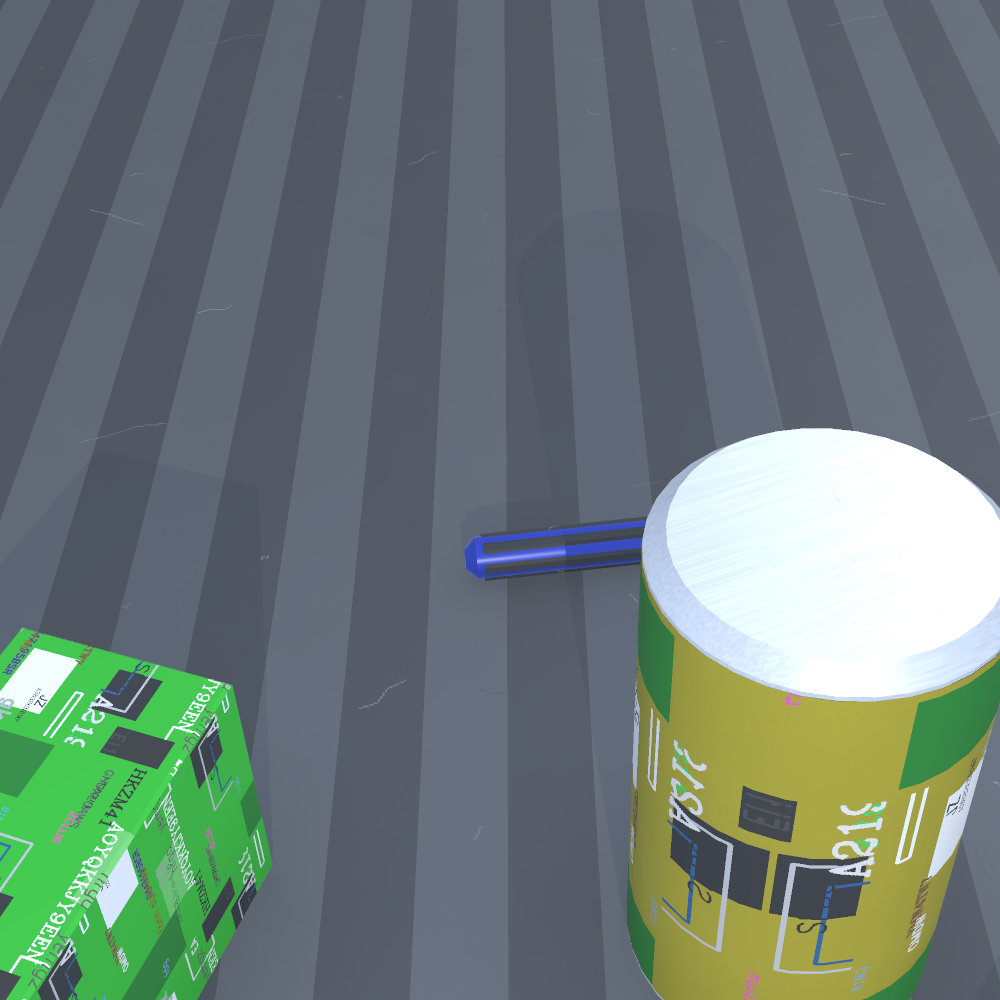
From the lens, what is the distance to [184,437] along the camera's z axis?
0.483 meters

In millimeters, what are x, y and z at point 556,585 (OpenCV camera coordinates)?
(16, 24, 429)

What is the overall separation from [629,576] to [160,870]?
170 millimetres

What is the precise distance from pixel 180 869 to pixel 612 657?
0.452 ft

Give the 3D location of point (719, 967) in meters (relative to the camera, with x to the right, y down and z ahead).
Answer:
(0.043, 0.093, 0.305)

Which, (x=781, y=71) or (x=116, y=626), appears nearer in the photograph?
(x=116, y=626)

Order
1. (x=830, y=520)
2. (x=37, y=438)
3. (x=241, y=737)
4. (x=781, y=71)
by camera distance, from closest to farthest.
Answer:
(x=830, y=520), (x=241, y=737), (x=37, y=438), (x=781, y=71)

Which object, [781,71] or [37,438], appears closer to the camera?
[37,438]

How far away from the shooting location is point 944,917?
13.67 inches

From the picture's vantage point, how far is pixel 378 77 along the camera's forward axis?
0.659 m

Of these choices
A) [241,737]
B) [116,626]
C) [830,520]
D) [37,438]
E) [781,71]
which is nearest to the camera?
[830,520]

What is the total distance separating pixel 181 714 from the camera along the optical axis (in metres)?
0.313

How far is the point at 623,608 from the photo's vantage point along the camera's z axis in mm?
422

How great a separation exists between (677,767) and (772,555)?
4.4 cm

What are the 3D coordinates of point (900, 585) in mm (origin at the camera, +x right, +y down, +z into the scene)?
(66, 14, 255)

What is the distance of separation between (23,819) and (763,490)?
15.3 centimetres

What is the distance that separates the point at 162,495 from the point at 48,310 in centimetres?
11.3

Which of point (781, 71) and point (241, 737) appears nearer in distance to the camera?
point (241, 737)

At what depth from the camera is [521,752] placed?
15.20 inches

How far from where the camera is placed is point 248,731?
0.394 m

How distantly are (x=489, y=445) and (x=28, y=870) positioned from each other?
0.734ft

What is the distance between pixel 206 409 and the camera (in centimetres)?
49.3

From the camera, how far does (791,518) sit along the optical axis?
10.56 inches
